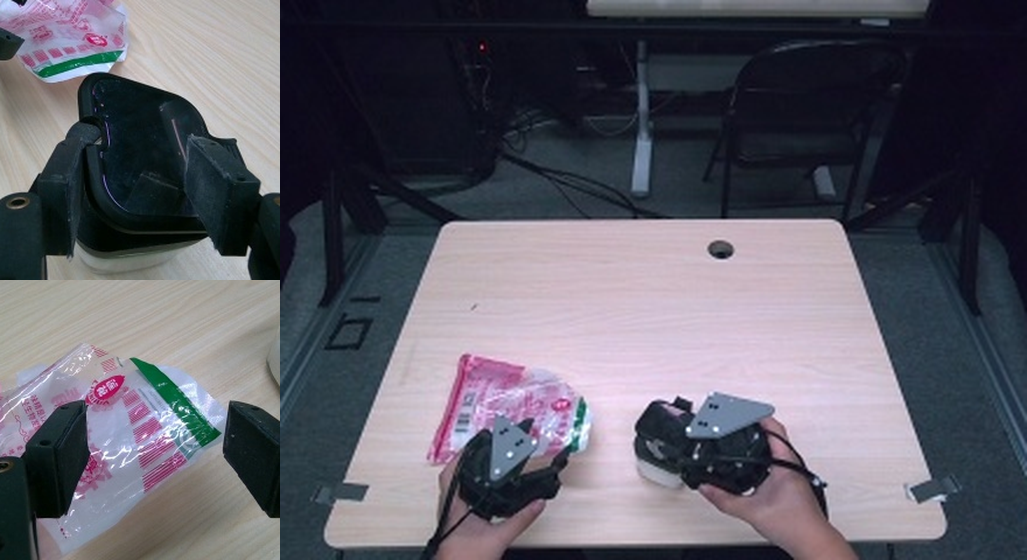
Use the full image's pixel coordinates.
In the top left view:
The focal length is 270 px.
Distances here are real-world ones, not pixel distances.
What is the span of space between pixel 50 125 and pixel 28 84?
5.7 cm

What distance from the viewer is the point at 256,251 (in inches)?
2.92

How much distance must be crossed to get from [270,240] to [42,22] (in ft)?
0.951

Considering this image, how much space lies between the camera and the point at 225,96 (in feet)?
0.977

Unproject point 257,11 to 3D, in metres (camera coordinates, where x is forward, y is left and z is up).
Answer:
(0.406, -0.168, 0.186)

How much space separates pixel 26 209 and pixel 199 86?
26.5cm

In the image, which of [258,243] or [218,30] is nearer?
[258,243]

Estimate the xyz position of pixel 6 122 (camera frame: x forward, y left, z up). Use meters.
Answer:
(0.236, 0.123, 0.016)

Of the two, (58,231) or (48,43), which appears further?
(48,43)

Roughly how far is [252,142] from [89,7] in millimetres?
210

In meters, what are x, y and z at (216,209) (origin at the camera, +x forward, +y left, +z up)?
(0.082, -0.022, -0.021)

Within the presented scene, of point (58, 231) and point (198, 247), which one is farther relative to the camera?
point (198, 247)

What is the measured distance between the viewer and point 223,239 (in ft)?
0.261

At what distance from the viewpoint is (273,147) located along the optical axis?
27.0cm

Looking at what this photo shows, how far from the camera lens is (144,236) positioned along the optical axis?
12.7cm

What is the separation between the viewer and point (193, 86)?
299mm

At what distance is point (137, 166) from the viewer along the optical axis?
5.28 inches

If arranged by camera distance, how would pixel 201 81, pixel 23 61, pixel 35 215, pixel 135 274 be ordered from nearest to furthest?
pixel 35 215
pixel 135 274
pixel 23 61
pixel 201 81

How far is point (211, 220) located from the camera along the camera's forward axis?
85 millimetres

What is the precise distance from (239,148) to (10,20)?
11.18 inches

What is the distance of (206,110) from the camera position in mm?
283

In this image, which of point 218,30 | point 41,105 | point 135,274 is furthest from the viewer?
point 218,30

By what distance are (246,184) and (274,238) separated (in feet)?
0.050
